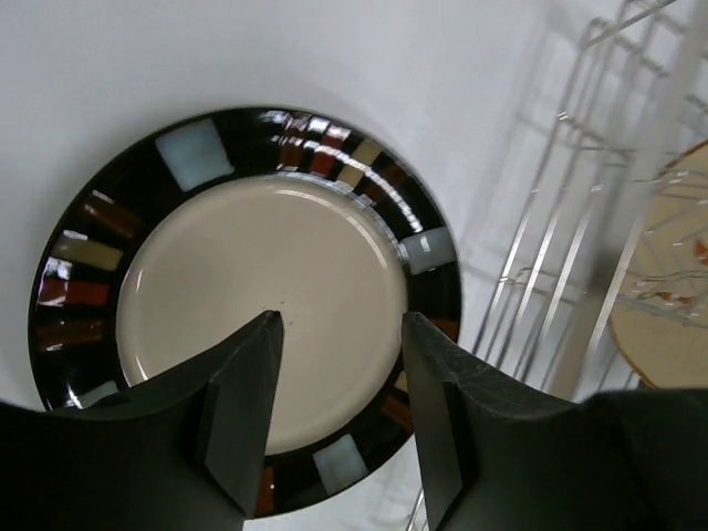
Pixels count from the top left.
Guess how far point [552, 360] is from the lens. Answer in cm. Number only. 32.1
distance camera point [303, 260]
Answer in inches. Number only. 9.5
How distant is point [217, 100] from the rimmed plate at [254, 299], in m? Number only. 0.104
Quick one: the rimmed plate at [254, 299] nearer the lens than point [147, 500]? no
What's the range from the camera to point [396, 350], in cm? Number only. 27.0
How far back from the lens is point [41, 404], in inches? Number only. 8.3
